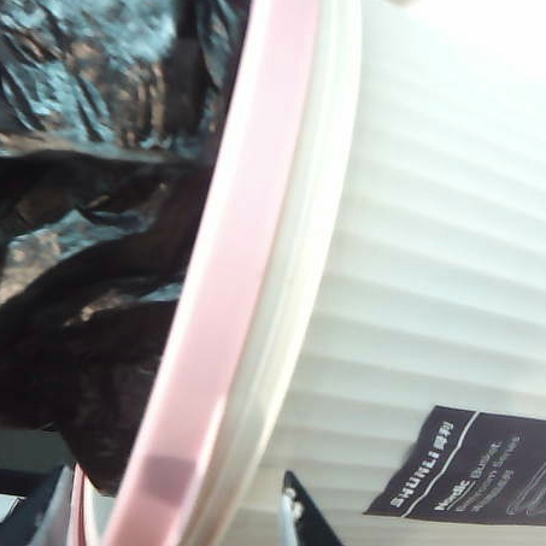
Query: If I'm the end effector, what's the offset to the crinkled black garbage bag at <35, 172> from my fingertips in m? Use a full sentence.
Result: Seen from the gripper's frame, the fingertips reach the crinkled black garbage bag at <35, 172> by moving 0.038 m left, 0.029 m up and 0.060 m forward.
